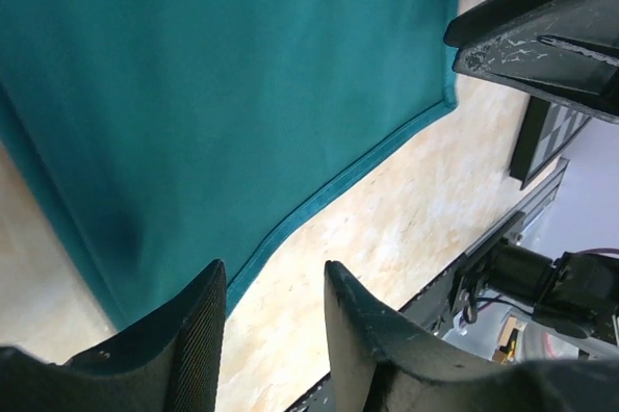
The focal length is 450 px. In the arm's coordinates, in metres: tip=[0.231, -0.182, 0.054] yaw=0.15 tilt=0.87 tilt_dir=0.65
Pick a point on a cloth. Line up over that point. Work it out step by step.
Cloth: at (199, 92)
Where the gripper would land: (200, 230)
Offset right in the picture: about 0.003 m
Offset up in the picture: about 0.053 m
Picture right, in the arm's axes = (cos(yaw), sin(yaw)) = (cos(0.15), sin(0.15)) = (0.989, 0.149)
Picture up, in the arm's axes = (-sin(yaw), cos(yaw)) = (-0.149, 0.989)
Move = offset right * picture right + offset up * picture up = 0.003 * (0.989, 0.149) + 0.053 * (-0.149, 0.989) = (-0.005, 0.053) m
New position = tip + move = (0.231, -0.182) + (-0.005, 0.053) = (0.226, -0.129) m
Length of the move = sqrt((-0.005)^2 + 0.053^2) = 0.053 m
Already lined up (within 0.02 m)? 0.053 >= 0.02, so no
